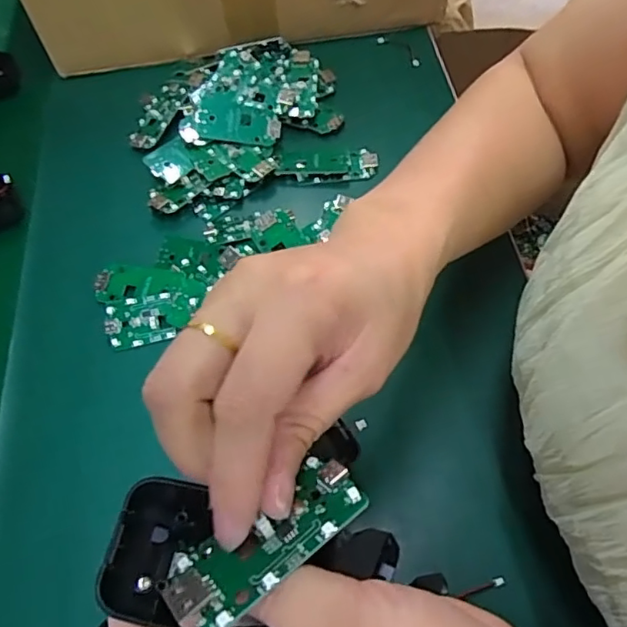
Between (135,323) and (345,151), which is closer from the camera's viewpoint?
(135,323)

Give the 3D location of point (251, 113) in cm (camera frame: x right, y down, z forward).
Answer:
(-4.8, -15.6, 44.0)

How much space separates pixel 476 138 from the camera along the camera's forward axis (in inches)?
10.91

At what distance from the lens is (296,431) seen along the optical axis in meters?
0.177

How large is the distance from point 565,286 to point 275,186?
10.37 inches

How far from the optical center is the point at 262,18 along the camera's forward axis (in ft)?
1.625

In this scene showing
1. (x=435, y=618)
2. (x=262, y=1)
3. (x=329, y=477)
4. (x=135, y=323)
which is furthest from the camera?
(x=262, y=1)

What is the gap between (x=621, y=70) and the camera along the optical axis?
0.254m

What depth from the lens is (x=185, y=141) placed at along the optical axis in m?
0.437

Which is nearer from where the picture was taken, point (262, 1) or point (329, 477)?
point (329, 477)

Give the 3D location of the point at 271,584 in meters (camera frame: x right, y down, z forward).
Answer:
(-0.012, 0.076, 0.157)

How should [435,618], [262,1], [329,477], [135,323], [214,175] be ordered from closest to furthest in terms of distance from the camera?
[435,618] < [329,477] < [135,323] < [214,175] < [262,1]

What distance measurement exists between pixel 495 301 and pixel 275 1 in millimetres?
320

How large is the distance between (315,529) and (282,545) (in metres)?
0.011

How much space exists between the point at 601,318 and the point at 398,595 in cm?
10.7

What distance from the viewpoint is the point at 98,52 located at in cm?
49.2

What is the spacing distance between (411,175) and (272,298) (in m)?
0.121

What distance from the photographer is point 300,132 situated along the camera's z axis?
453mm

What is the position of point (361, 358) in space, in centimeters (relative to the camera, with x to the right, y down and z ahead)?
(1.6, 1.5, 18.4)

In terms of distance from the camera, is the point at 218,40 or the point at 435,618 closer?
the point at 435,618

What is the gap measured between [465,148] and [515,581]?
0.706ft

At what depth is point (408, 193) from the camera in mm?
239

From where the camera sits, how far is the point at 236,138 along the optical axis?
0.435 meters
